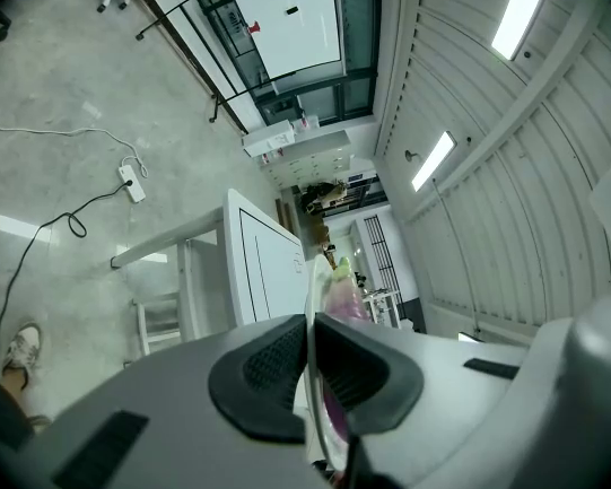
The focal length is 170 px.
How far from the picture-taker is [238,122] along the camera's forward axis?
6.632 ft

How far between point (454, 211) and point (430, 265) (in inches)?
49.51

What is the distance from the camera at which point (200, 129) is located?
1.23 metres

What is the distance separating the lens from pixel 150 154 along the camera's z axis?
0.72 meters

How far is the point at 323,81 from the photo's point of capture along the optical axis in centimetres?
185.3

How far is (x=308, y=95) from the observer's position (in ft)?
6.70

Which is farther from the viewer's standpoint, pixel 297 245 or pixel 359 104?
pixel 359 104

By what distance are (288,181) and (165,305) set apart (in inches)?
113.43

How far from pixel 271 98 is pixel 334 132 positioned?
115.7cm

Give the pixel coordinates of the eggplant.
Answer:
[343,297]

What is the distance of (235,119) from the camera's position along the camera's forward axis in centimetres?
195.1

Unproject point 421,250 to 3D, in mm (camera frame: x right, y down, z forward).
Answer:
(2203, 130, 2885)

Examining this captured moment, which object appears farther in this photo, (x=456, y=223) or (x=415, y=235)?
(x=415, y=235)

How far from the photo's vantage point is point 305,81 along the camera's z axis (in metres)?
1.83

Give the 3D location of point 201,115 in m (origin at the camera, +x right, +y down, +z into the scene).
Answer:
(-1.021, -1.253, 1.248)

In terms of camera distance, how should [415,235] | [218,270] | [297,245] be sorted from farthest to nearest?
[415,235] → [297,245] → [218,270]

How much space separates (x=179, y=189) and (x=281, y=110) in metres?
2.19

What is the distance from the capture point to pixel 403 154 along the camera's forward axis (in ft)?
8.26
